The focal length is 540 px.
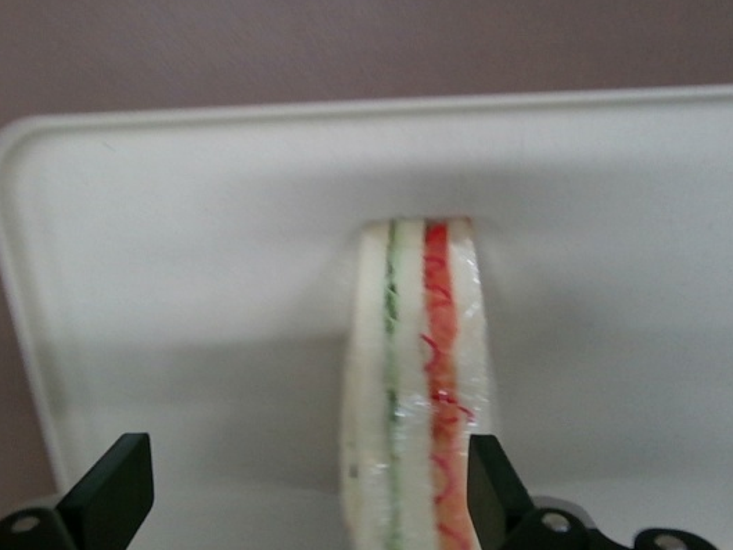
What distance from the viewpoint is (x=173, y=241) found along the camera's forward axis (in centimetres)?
24.3

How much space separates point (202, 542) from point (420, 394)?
18.3 cm

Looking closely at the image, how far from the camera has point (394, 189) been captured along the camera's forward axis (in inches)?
9.28

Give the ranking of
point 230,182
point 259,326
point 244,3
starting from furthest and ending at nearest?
point 259,326 > point 230,182 > point 244,3

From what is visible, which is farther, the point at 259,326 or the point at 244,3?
the point at 259,326

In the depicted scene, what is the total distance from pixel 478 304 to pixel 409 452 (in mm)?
66

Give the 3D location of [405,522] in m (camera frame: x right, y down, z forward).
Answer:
(0.013, 0.083, 0.180)

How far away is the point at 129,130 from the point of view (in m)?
0.227

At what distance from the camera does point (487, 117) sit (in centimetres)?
22.6

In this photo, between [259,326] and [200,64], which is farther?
[259,326]

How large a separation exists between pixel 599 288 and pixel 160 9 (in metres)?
0.226

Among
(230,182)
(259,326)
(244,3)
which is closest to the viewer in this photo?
(244,3)

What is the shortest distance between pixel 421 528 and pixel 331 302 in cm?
10.8

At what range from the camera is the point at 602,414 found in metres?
0.272

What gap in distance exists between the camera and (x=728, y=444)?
0.277 metres

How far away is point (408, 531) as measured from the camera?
0.179 meters

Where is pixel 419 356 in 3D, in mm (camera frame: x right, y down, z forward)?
(20, 31, 206)

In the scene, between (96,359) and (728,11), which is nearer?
(728,11)

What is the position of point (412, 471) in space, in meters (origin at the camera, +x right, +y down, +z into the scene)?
(0.016, 0.068, 0.187)

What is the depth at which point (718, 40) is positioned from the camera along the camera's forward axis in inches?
8.55

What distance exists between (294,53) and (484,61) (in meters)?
0.078

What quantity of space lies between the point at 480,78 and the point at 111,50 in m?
0.153

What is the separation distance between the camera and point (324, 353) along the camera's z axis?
26.1 centimetres
